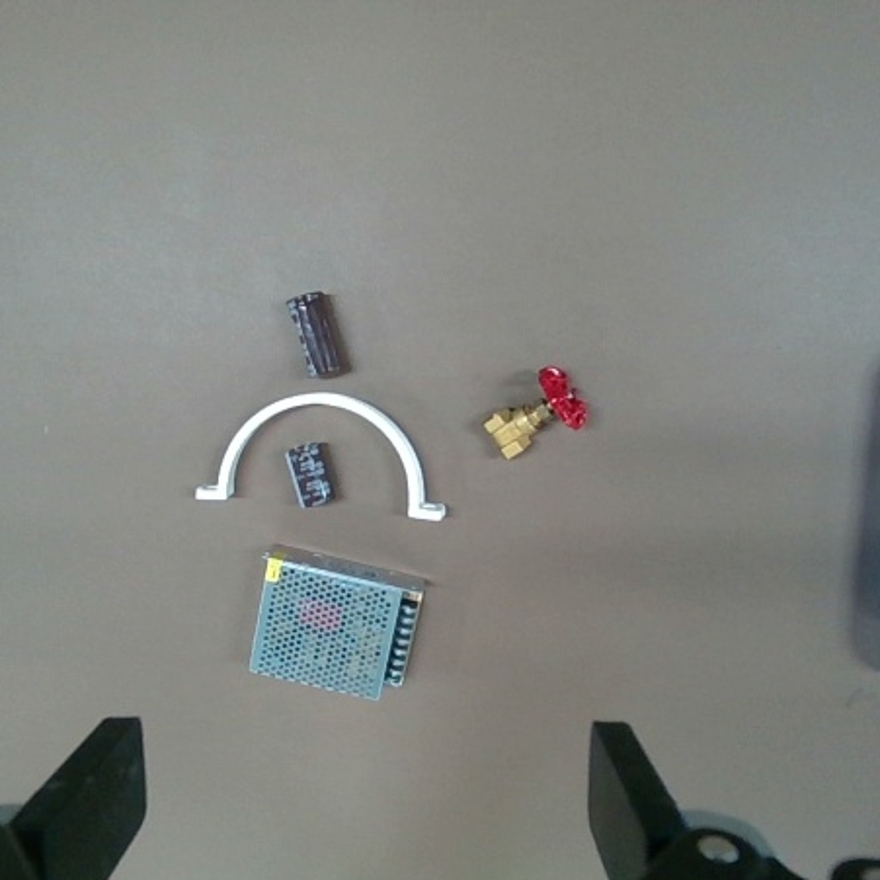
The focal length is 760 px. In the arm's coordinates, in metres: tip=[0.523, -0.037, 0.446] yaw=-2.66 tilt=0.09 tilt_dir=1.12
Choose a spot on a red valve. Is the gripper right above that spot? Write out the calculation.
Red valve: pixel (566, 404)
Going straight down, the gripper lands at: (441, 474)
Error right in the picture ≈ 0.094 m
Error up in the picture ≈ 0.057 m
Picture right, in the arm's axes = (cos(yaw), sin(yaw)) = (cos(-2.66), sin(-2.66)) = (-0.886, -0.463)
Picture up, in the arm's axes = (-sin(yaw), cos(yaw)) = (0.463, -0.886)
Move = error right × picture right + error up × picture up = 0.094 × (-0.886, -0.463) + 0.057 × (0.463, -0.886) = (-0.057, -0.094) m
Goal = tip + move = (0.523, -0.037) + (-0.057, -0.094) = (0.466, -0.131) m
Length of the move = √((-0.057)² + (-0.094)²) = 0.110 m
Lined up (within 0.02 m)? 0.110 ≥ 0.02, so no
